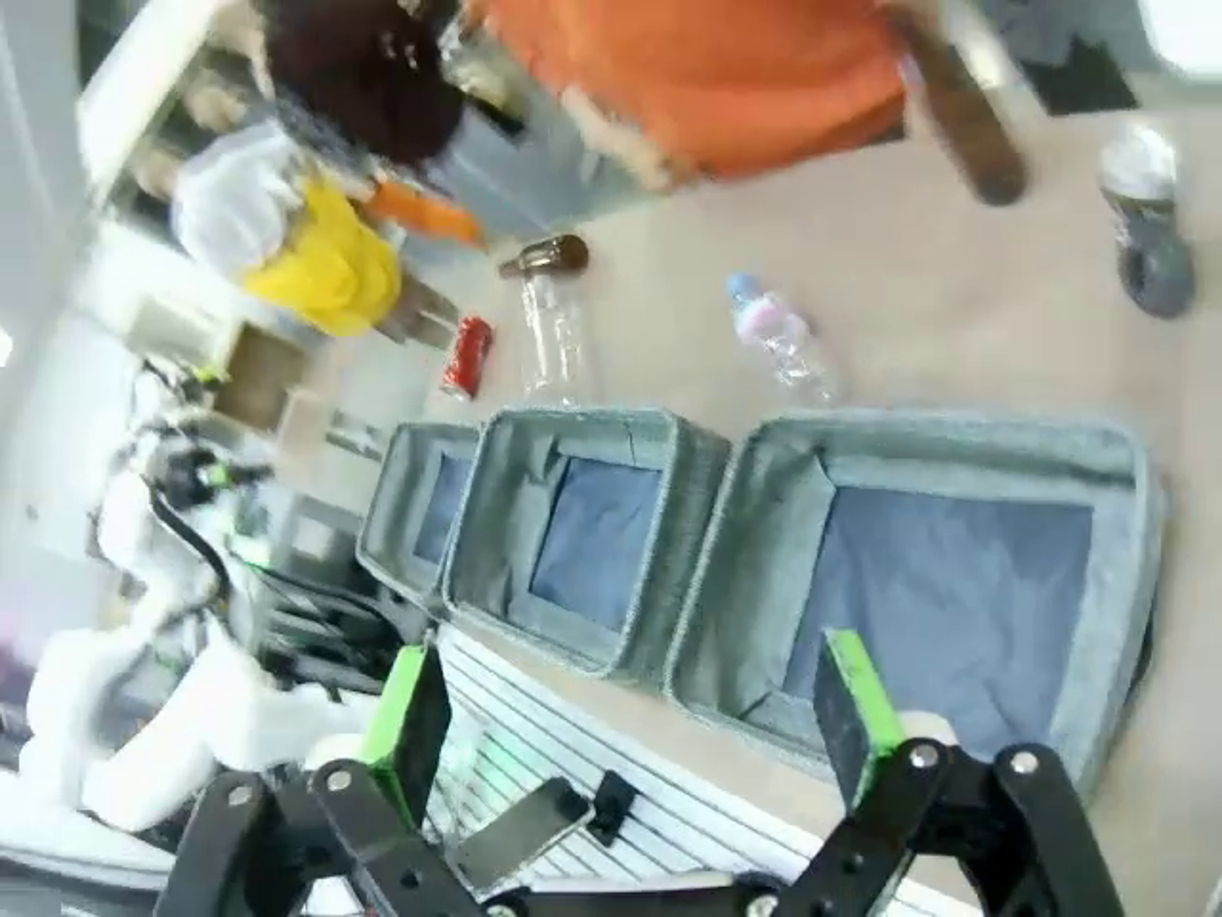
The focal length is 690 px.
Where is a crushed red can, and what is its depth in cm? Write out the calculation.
Pixel: (468, 352)
Edge pixels: (455, 395), (480, 319)
Apparent span = √((480 − 455)² + (395 − 319)²) = 80 px
True span ≈ 12.4 cm
Distance from the camera = focal length × true span ÷ apparent span = 690 × 12.4 ÷ 80 = 107.0 cm
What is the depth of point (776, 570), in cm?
51.0
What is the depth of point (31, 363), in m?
3.616
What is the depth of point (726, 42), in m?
0.554
